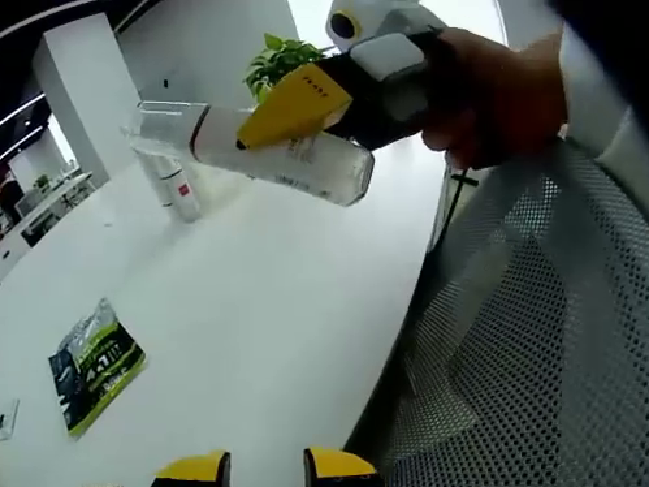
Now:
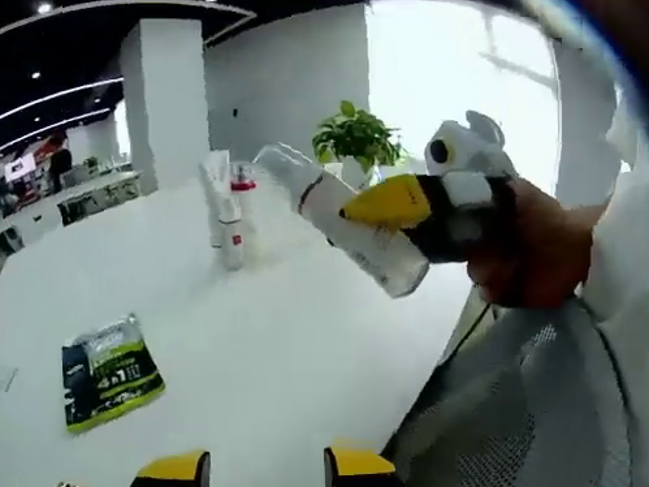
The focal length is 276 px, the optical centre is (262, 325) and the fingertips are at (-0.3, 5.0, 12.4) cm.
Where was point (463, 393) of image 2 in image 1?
[464, 275]
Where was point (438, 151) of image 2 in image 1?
[342, 27]
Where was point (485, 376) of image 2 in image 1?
[486, 249]
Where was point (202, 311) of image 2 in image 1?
[166, 271]
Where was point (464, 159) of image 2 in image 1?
[374, 25]
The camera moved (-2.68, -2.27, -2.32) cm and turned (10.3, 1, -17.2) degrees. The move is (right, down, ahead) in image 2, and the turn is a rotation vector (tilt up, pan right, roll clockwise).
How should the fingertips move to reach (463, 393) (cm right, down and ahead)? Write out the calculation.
Same point in image 1: (464, 275)
Lens distortion: too large to triangulate
Depth by eye ≈ 19.7 cm
Right of the camera ≈ 18.5 cm
Down from the camera ≈ 6.2 cm
From the fingertips = (right, down, depth) − fingertips = (18.5, 6.2, 19.7) − (-0.3, 5.0, 12.4) = (18.8, 1.2, 7.3) cm
Would closing now pinch that exact spot? no
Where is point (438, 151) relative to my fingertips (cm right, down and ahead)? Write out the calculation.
Same point in image 1: (342, 27)
Lens distortion: too large to triangulate
Depth by eye ≈ 15.2 cm
Right of the camera ≈ 14.1 cm
Down from the camera ≈ -13.9 cm
From the fingertips = (right, down, depth) − fingertips = (14.1, -13.9, 15.2) − (-0.3, 5.0, 12.4) = (14.4, -18.9, 2.8) cm
Would closing now pinch that exact spot? no
